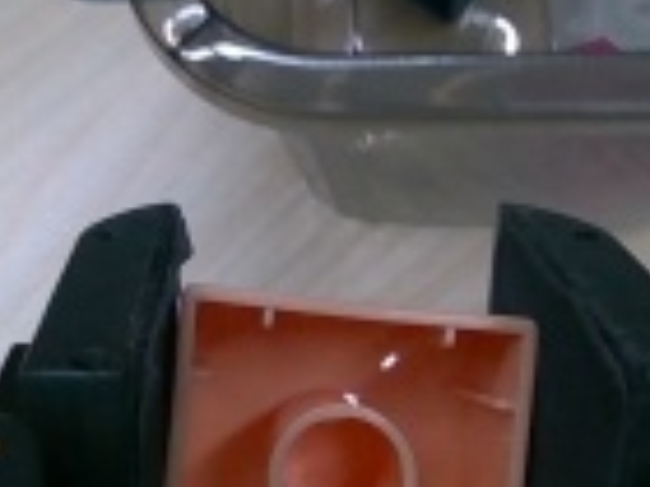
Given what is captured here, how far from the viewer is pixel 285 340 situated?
0.091 metres

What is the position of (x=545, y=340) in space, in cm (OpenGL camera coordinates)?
(1.9, -0.9, -9.1)

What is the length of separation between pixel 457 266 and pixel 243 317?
7.60 inches

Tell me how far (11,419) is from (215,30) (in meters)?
0.098

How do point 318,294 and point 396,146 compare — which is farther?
point 318,294

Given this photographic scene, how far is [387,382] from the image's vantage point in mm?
92

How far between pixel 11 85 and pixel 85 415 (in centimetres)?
24.7

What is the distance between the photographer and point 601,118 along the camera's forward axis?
0.153 m

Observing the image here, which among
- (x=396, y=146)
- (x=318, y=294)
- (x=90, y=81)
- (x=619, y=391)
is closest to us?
(x=619, y=391)

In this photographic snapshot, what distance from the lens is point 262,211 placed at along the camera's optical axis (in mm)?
286

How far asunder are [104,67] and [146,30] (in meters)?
0.146

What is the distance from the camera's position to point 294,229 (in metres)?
0.284

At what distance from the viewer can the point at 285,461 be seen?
88mm

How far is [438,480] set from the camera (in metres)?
0.091

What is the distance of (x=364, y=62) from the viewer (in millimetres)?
156

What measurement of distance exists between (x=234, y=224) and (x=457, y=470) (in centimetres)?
19.9

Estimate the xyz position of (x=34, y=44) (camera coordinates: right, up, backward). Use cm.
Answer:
(-9.0, 6.1, -30.5)

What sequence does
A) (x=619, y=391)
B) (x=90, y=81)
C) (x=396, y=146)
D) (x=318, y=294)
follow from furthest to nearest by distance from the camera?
1. (x=90, y=81)
2. (x=318, y=294)
3. (x=396, y=146)
4. (x=619, y=391)

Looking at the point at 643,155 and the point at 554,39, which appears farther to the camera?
the point at 554,39

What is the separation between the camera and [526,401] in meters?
0.089

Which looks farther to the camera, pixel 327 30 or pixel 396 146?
pixel 327 30

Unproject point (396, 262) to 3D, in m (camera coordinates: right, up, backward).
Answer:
(0.019, -0.005, -0.280)

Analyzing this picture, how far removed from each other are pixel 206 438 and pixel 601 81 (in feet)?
0.299
